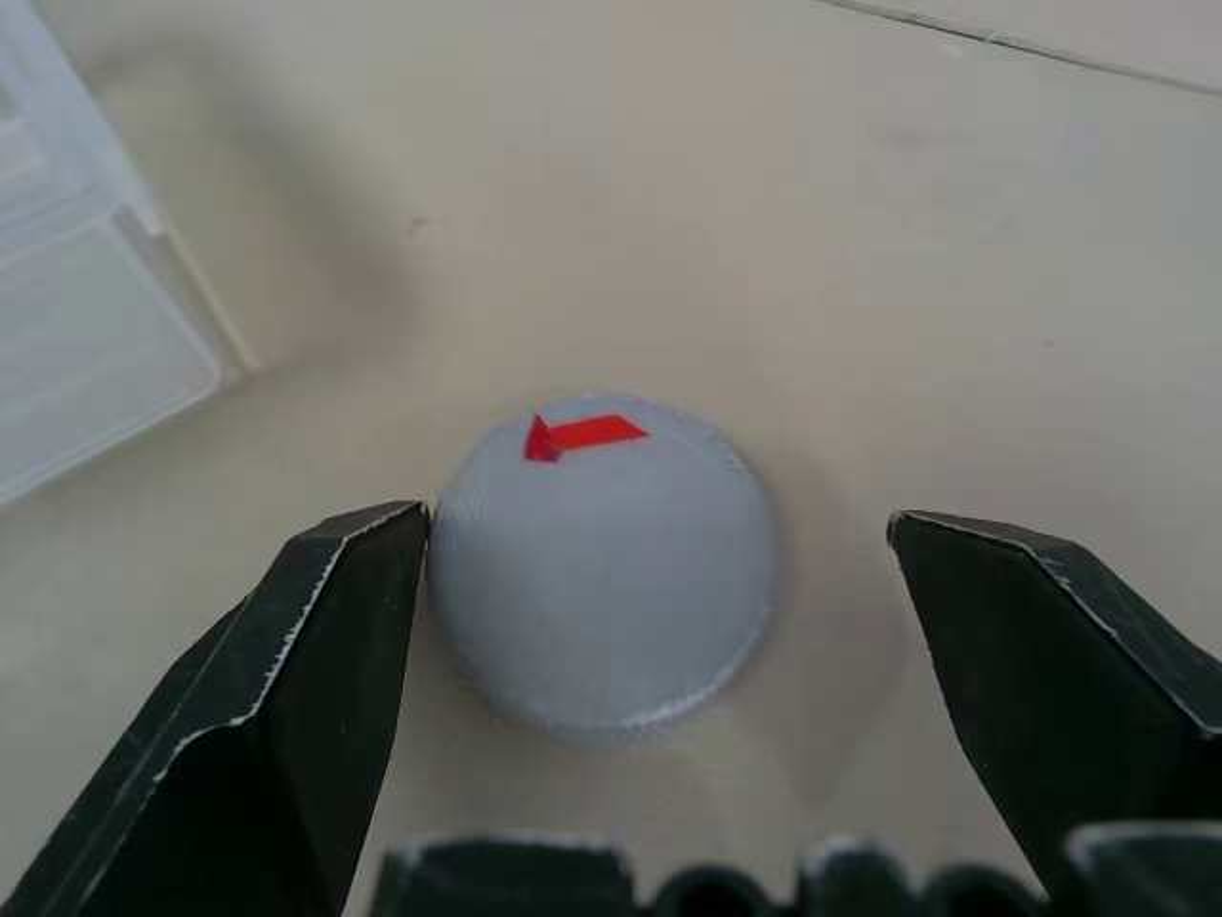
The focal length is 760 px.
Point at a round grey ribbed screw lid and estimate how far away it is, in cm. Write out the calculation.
Location: (604, 572)
Edges: (451, 640), (760, 485)
Apparent size = √((760 − 451)² + (640 − 485)²) = 346 px
Physical size ≈ 4.7 cm
Depth = focal length × physical size ÷ apparent size = 760 × 4.7 ÷ 346 = 10.3 cm
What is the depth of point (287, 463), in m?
0.11
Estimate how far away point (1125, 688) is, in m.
0.06
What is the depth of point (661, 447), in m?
0.10
